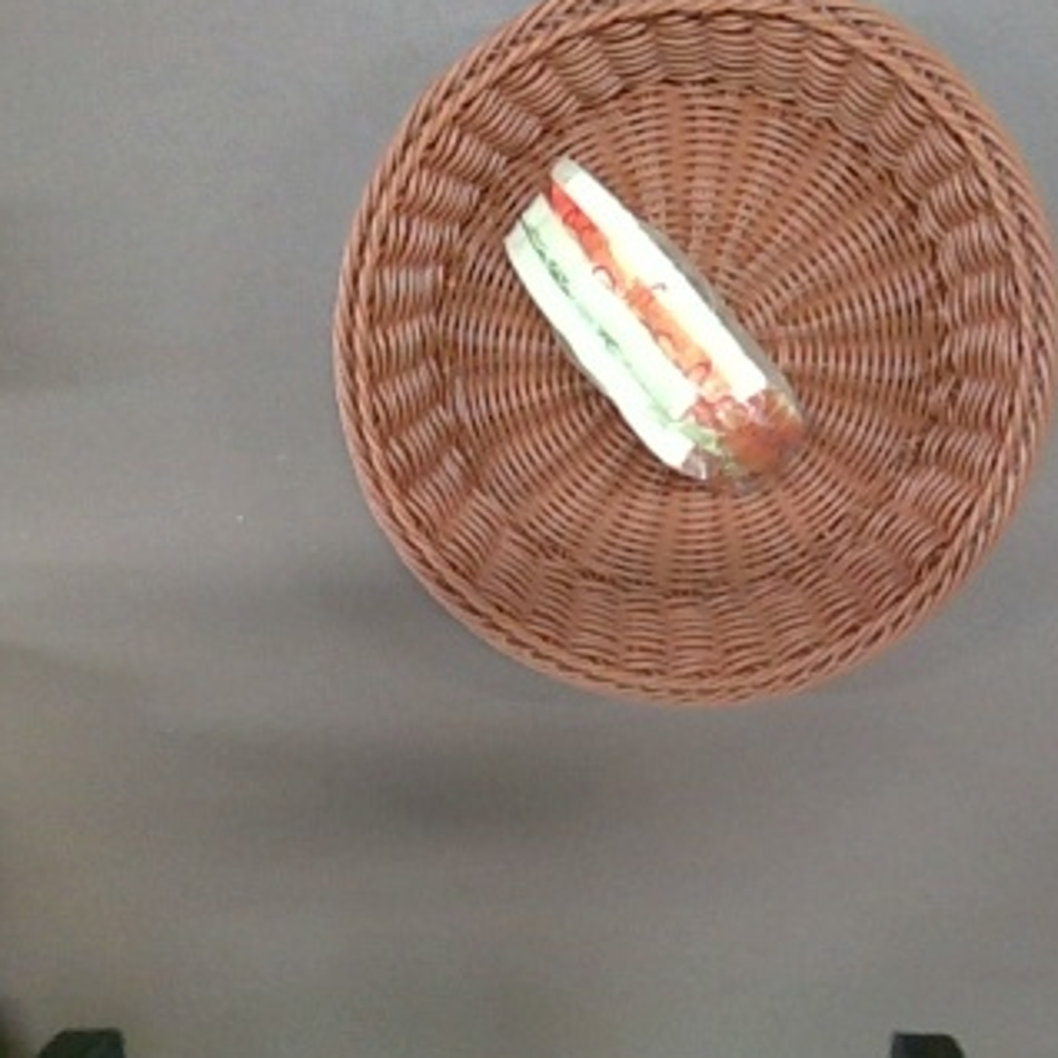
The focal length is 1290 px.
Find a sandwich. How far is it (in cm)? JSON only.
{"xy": [653, 324], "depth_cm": 47.6}
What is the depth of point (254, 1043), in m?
0.683
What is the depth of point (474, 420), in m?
0.577
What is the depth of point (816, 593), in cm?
57.7
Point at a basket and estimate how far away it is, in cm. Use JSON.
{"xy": [440, 440], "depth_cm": 56.9}
